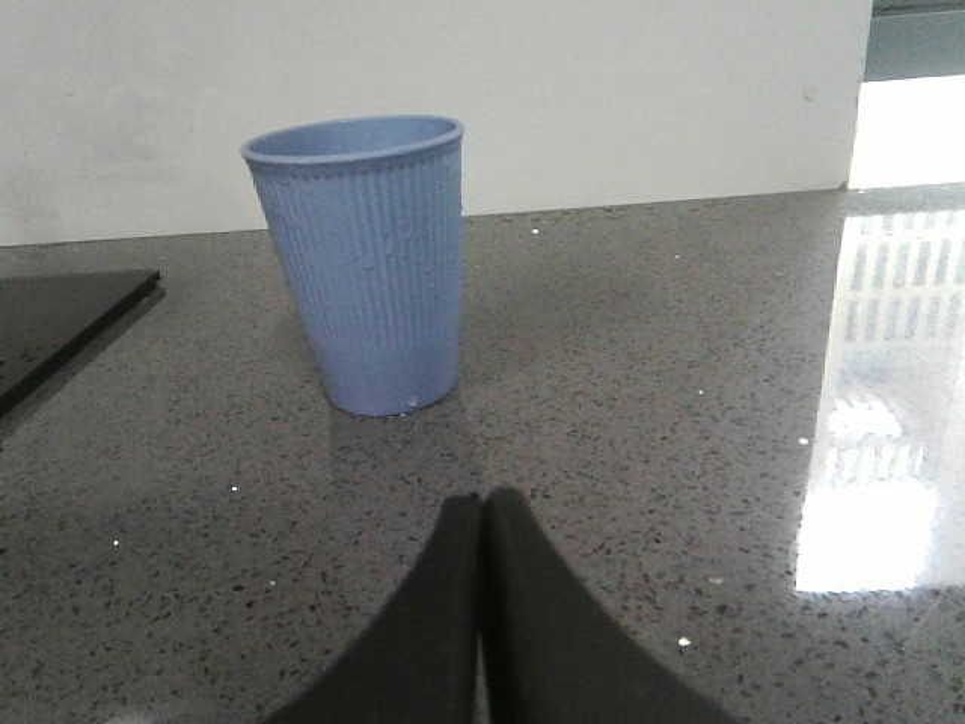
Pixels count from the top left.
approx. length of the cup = 12.2 centimeters
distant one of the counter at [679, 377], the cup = the counter
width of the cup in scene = 6.7 centimeters
